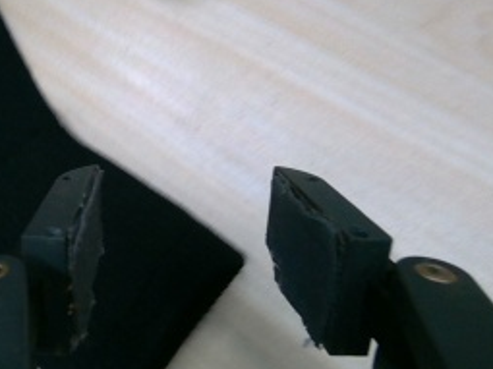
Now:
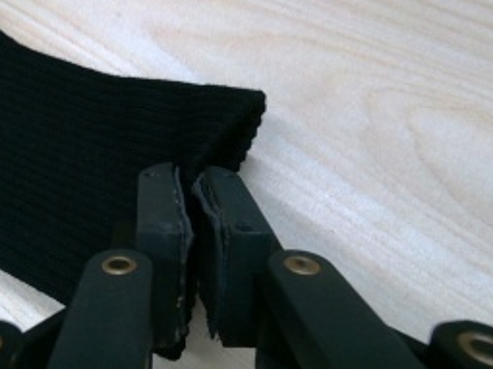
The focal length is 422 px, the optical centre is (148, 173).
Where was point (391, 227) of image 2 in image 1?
out of view
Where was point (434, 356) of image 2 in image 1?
on the gripper
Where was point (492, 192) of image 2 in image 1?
out of view
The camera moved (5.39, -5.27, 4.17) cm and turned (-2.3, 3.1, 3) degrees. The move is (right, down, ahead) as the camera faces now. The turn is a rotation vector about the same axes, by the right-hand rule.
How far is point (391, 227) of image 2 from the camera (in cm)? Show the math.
Same point in image 1: out of view, so can't triangulate
Estimated depth ~ 11.7 cm
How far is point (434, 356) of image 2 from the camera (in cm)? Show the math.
Same point in image 1: it moves with the camera, so can't triangulate
Estimated depth ~ 5.4 cm
